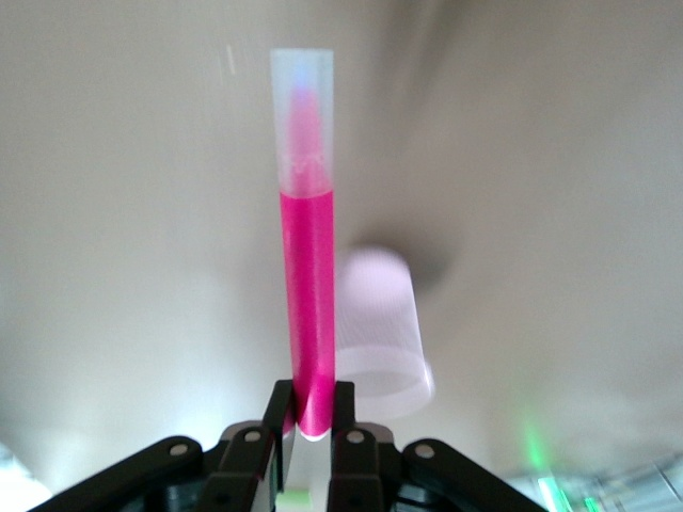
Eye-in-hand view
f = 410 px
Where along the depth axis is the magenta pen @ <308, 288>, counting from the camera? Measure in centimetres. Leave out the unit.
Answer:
12.5
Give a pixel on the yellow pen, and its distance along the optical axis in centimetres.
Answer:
no yellow pen visible
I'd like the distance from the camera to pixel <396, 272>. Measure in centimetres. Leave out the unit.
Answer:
33.6
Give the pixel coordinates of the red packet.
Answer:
not visible
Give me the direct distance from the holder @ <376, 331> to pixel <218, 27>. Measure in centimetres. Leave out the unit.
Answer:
20.6
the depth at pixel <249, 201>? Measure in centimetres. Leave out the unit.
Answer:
29.0
